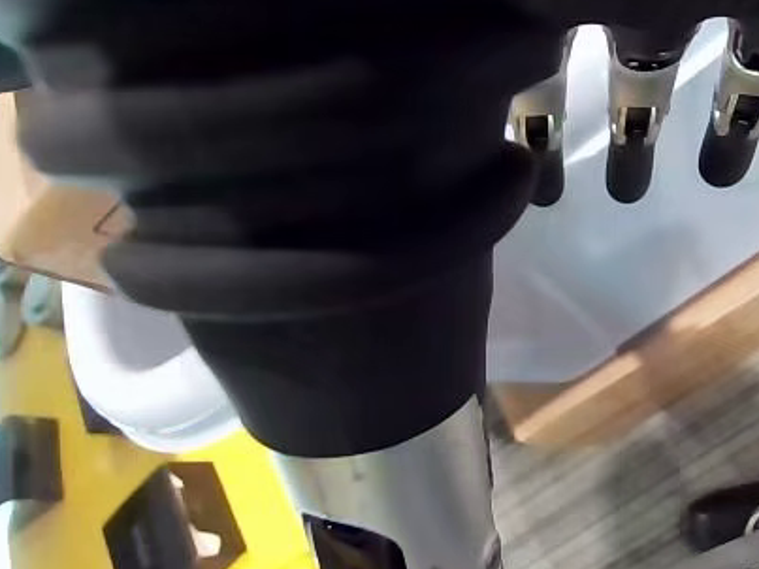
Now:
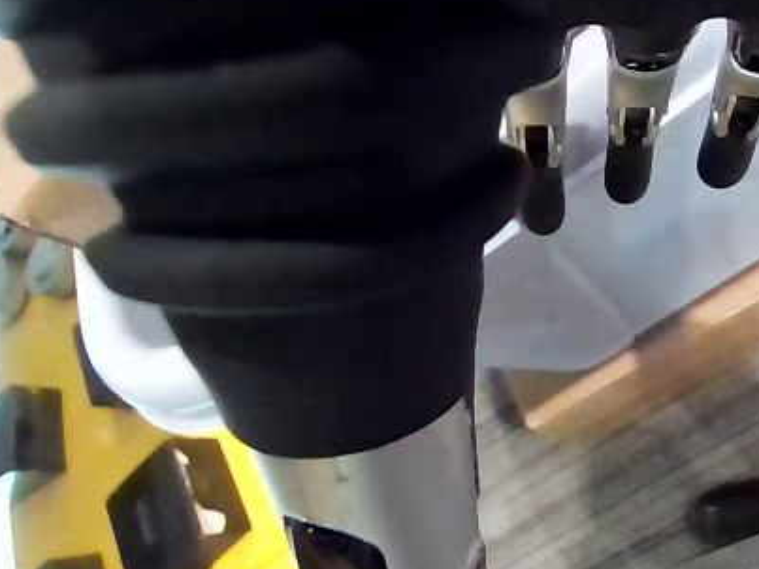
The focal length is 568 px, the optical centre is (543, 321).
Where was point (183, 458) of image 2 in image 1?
[178, 482]
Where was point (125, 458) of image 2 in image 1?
[121, 485]
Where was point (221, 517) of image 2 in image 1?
[216, 539]
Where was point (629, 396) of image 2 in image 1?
[616, 406]
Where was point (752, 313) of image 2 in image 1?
[733, 320]
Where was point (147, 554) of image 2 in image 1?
out of view
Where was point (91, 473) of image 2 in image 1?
[88, 501]
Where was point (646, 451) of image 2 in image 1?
[637, 460]
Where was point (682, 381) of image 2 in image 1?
[669, 390]
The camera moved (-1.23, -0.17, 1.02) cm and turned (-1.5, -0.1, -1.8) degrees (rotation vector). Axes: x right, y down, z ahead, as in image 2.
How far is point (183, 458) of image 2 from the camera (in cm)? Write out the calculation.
In image 1: (178, 482)
Lens distortion: small
Corrected for the turn = (178, 482) rotated by (1.5, 0.1, 1.8) degrees = (177, 454)
Disparity in x = 177 − 183 = -6 px, too small to triangulate
Depth ≈ 52.6 cm
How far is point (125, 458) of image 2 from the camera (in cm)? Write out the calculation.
In image 1: (121, 485)
Lens distortion: small
Corrected for the turn = (121, 485) rotated by (1.5, 0.1, 1.8) degrees = (121, 456)
Disparity in x = 121 − 125 = -4 px, too small to triangulate
Depth ≈ 60.9 cm
